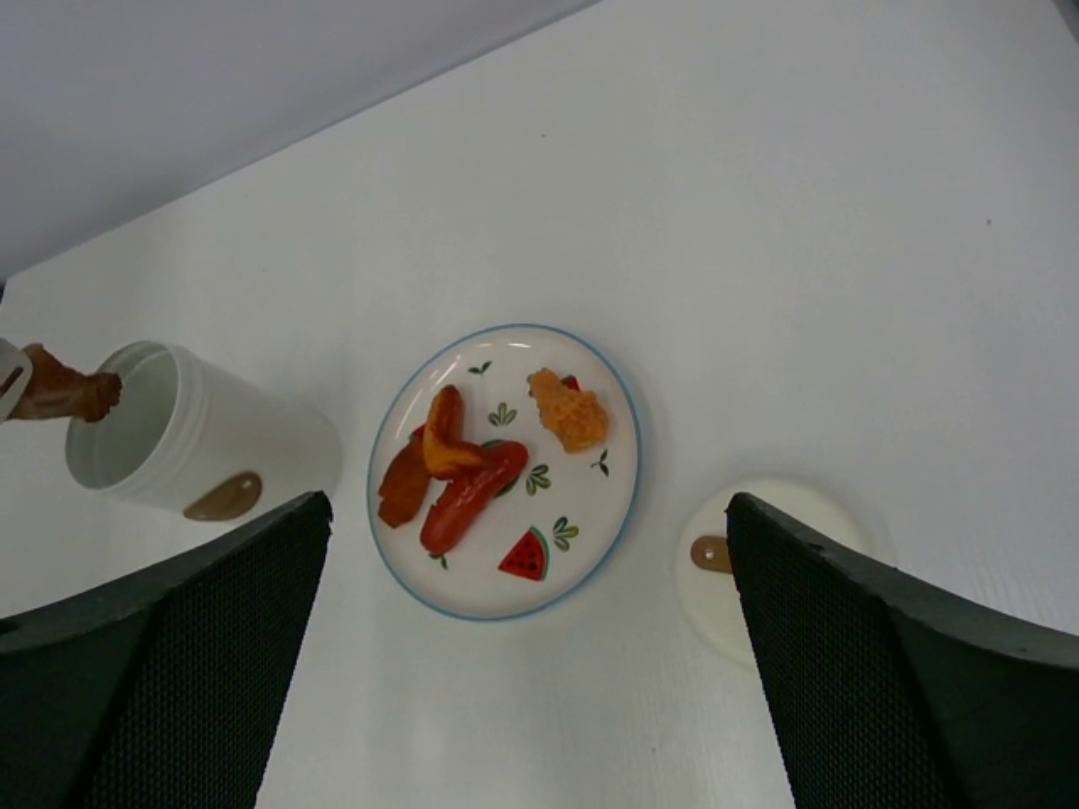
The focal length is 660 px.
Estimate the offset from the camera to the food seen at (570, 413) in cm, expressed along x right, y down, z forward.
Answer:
(2.0, 0.2, 42.0)
